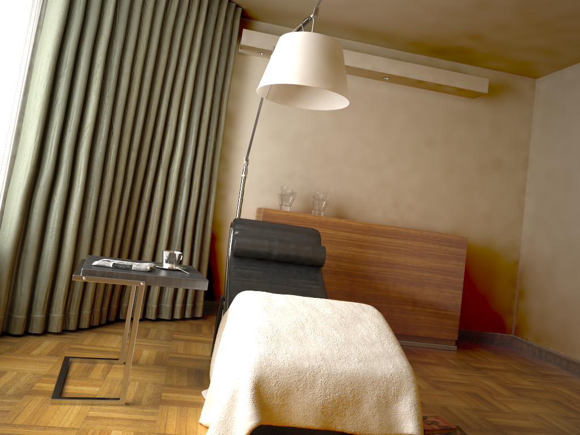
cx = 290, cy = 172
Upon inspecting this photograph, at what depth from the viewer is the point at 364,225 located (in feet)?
12.7

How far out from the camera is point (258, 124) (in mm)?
4219

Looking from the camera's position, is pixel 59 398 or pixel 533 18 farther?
pixel 533 18

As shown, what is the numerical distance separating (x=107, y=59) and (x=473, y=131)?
3191mm

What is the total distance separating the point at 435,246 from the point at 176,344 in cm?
212

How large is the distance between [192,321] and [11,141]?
181 centimetres

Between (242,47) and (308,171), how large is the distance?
1.16 metres

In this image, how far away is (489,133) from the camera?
4.60 metres

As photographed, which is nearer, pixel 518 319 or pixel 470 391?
pixel 470 391

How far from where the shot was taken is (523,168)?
4.64m

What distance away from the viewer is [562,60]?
4202 mm

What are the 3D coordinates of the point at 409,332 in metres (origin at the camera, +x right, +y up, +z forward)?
(0.93, -1.24, 3.87)

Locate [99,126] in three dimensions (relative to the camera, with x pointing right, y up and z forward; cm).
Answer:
(-116, 28, 304)

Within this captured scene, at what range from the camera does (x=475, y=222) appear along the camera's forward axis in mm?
4514

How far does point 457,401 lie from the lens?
2.66 metres

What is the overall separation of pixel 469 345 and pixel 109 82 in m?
3.50

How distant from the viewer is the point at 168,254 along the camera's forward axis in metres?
2.34

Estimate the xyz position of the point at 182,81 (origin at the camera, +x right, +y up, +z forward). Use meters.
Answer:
(-0.77, 0.65, 3.58)

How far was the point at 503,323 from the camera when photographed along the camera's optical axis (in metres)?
4.49

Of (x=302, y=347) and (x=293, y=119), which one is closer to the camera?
(x=302, y=347)

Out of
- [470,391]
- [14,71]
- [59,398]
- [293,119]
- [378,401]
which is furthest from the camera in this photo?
[293,119]

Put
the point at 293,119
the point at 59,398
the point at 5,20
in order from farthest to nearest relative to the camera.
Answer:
the point at 293,119 > the point at 5,20 > the point at 59,398

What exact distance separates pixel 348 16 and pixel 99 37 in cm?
190
